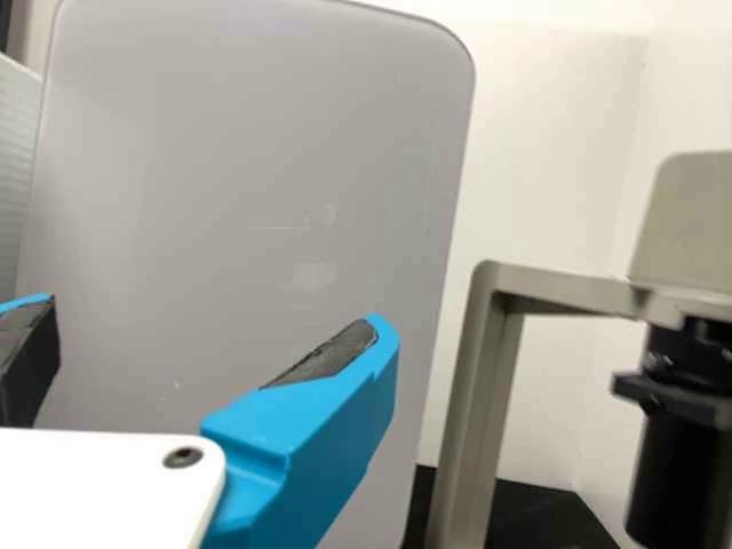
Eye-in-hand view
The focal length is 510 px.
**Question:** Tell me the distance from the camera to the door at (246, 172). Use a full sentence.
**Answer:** From the viewpoint of this photo, the door at (246, 172) is 32.0 centimeters away.

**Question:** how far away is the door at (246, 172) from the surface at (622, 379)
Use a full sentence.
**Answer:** As the crow flies, the surface at (622, 379) to the door at (246, 172) is 23.5 centimeters.

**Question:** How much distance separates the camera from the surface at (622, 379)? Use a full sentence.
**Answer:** The surface at (622, 379) has a depth from the camera of 23.0 centimeters.

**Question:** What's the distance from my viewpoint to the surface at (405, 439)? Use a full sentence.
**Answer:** The image puts the surface at (405, 439) at a depth of 33.9 centimeters.

